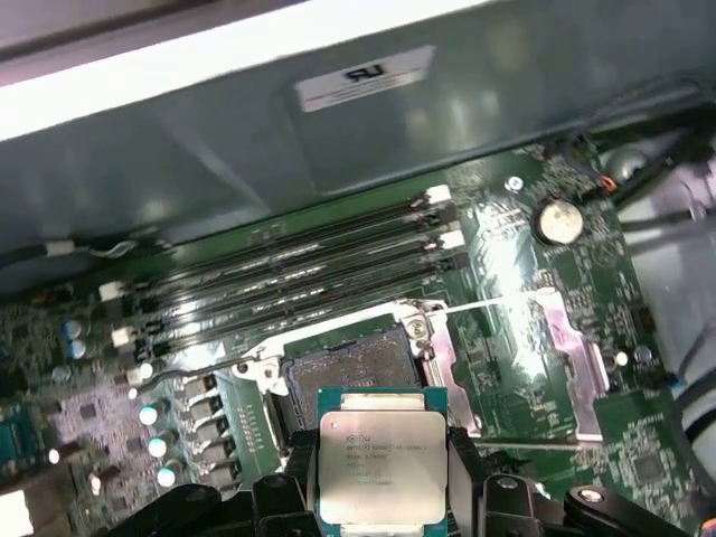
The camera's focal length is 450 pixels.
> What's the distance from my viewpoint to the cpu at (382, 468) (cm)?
Maybe 14.8 centimeters.
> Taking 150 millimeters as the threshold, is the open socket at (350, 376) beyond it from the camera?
yes
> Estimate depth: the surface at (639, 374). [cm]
The surface at (639, 374) sits about 20.8 centimeters away.
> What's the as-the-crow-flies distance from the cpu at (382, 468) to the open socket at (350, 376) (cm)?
My estimate is 5.9 centimeters.
